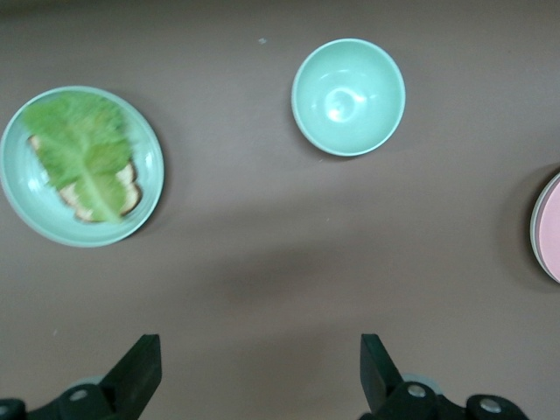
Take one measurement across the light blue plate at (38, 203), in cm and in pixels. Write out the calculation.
Physical size ≈ 20.1 cm
Opposite edges: (81, 87), (81, 246)
Size in the image = 246 - 87 = 159 px
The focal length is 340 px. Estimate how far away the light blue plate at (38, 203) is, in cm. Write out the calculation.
Distance from the camera = focal length * physical size / size in the image = 340 * 20.1 / 159 = 43.0 cm
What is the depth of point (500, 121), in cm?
46.6
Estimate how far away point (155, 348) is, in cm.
14.5
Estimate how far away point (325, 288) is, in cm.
48.7
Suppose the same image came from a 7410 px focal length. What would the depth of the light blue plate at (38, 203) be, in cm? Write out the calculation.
Distance from the camera = focal length * physical size / size in the image = 7410 * 20.1 / 159 = 936.7 cm
